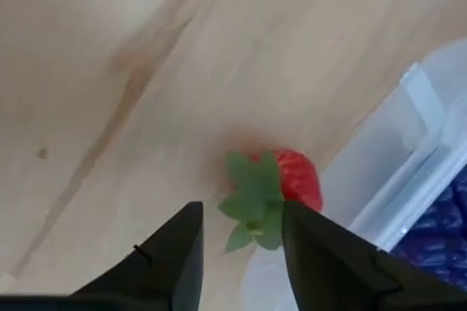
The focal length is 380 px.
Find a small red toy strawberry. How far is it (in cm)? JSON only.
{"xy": [275, 177], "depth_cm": 12.6}
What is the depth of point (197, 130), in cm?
13.3
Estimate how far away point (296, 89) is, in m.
0.144
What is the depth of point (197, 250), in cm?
8.3
